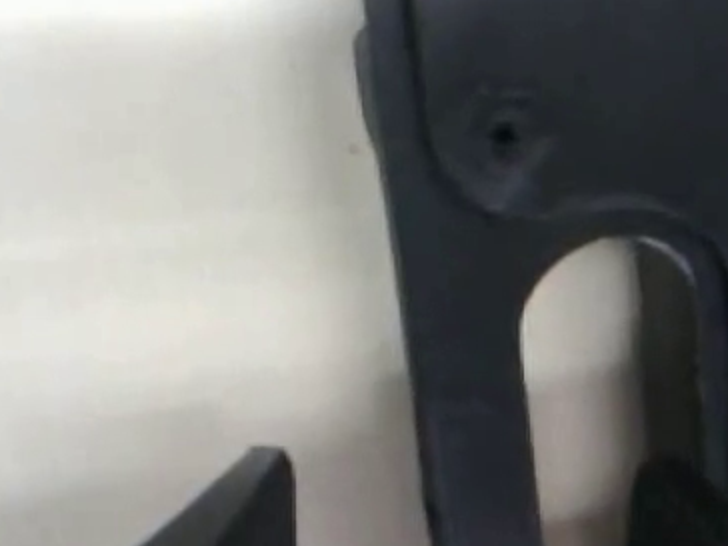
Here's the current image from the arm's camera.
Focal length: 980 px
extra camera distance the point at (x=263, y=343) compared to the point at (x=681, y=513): 3.5 cm
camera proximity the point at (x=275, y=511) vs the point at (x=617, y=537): The point at (x=275, y=511)
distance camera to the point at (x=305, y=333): 13.5 cm
